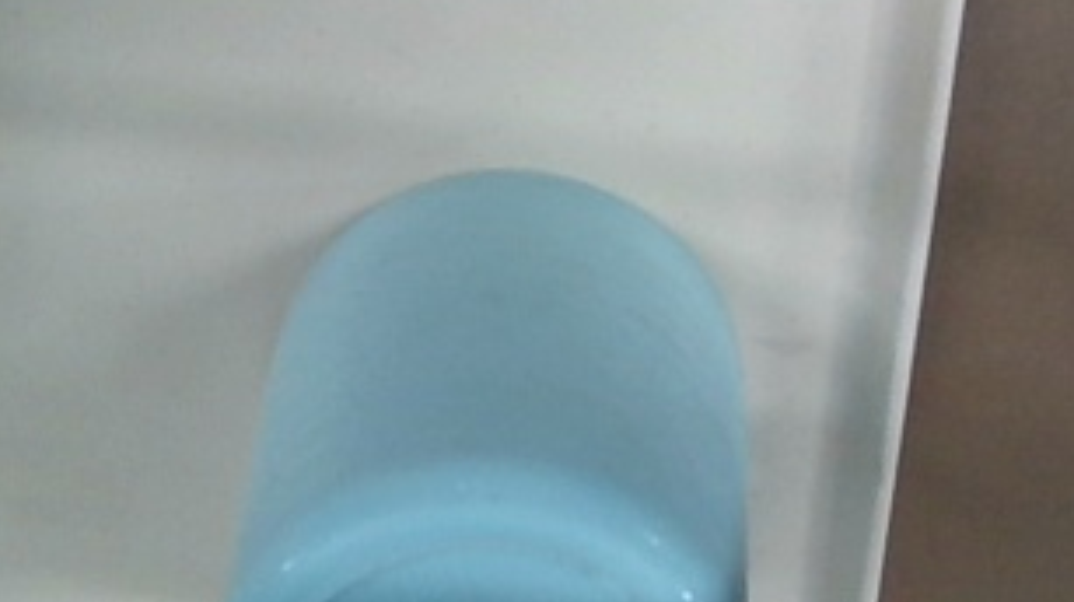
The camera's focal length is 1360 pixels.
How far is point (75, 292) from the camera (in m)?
0.209
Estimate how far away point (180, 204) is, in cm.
20.6
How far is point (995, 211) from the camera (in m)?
0.215
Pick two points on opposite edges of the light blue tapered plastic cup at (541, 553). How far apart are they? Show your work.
Physical span ≈ 5.3 cm
Opposite edges: (239, 553), (746, 553)
Span in the image = 746 - 239 = 507 px
